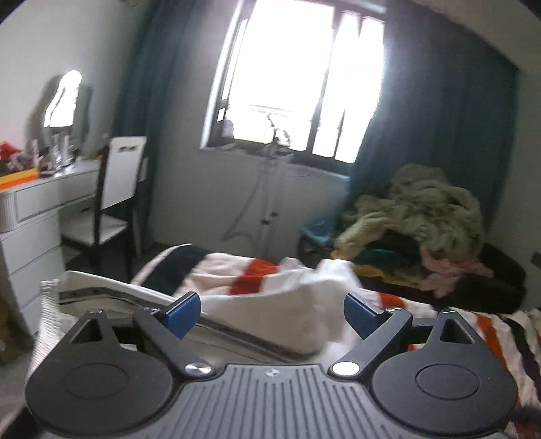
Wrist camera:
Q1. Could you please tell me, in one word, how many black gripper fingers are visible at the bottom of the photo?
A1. Two

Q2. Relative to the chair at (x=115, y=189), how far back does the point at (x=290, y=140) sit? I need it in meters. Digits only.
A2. 0.7

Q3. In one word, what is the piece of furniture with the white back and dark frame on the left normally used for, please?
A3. Sitting

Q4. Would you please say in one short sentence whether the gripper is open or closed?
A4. The gripper is open.

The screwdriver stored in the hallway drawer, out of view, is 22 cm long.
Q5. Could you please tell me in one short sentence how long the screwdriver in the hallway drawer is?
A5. The screwdriver is 22 cm long.

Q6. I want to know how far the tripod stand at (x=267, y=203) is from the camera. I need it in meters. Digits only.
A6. 1.8

